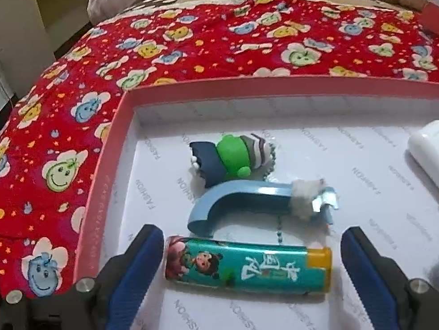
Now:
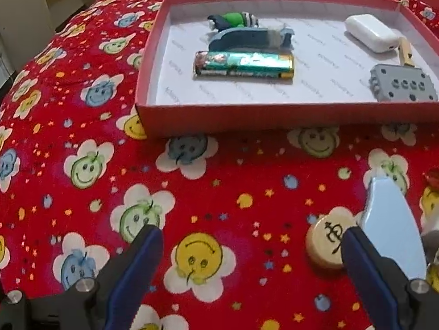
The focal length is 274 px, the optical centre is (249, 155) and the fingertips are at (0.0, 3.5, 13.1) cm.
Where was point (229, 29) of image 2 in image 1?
[224, 187]
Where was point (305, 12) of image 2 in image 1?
[348, 112]
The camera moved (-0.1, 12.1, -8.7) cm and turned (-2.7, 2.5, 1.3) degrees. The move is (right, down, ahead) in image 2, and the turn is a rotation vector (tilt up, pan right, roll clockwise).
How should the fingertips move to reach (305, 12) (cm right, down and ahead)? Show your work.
Match in image 1: (348, 112)
Lens distortion: too large to triangulate
Depth by eye: about 27.5 cm
Right of the camera: about 6.3 cm
Down from the camera: about -16.1 cm
Offset = (right, down, depth) - fingertips = (6.3, -16.1, 27.5) - (0.0, 3.5, 13.1) = (6.3, -19.6, 14.4) cm
Between the fingers? no
